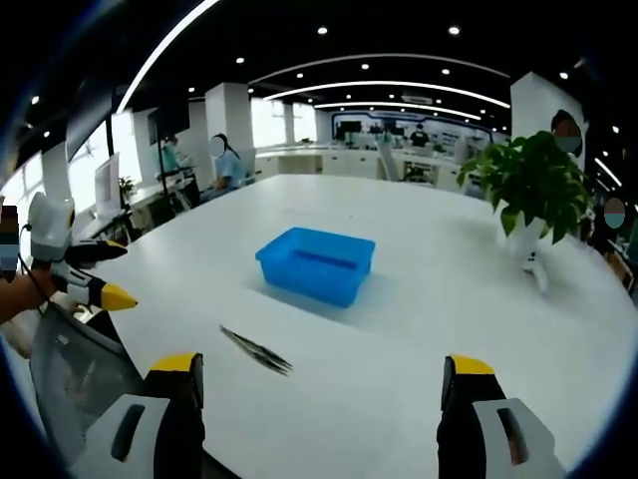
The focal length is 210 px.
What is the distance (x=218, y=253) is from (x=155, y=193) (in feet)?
6.283

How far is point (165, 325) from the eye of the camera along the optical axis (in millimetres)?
253

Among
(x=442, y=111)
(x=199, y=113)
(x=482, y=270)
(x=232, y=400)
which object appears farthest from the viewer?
(x=442, y=111)

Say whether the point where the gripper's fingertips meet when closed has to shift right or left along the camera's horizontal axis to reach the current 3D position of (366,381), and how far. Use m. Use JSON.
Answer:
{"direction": "right", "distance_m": 0.044}

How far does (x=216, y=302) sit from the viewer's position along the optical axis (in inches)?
12.04

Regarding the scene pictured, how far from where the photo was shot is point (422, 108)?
13.350ft

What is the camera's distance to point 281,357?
0.740 feet

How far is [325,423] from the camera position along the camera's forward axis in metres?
0.156

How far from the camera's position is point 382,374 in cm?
20.1

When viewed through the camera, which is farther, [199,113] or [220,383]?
[199,113]

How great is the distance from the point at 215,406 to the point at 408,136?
5813 mm

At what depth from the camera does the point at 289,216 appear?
61.0cm

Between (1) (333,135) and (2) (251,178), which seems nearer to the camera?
(2) (251,178)

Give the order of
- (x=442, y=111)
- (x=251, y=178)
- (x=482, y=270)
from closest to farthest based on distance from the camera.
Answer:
(x=482, y=270), (x=251, y=178), (x=442, y=111)

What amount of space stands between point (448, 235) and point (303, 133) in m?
6.082

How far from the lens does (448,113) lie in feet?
12.465

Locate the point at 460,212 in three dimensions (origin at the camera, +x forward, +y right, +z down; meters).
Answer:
(0.636, 0.501, -0.150)

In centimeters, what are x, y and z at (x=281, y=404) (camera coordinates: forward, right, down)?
(17.4, -4.2, 15.6)

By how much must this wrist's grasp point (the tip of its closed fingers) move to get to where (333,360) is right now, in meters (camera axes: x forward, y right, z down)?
(0.097, 0.009, 0.063)

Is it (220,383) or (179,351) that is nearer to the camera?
(220,383)

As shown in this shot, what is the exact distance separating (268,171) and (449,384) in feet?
11.614

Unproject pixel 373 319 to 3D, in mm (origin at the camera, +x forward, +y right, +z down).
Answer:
(273, 70, 91)

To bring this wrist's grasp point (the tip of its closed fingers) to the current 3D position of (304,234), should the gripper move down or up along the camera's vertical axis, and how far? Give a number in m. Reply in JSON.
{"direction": "up", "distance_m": 0.099}

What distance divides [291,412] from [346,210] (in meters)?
0.566

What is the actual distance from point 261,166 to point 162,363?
3583mm

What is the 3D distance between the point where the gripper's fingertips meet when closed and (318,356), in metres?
0.119

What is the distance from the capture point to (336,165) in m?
2.677
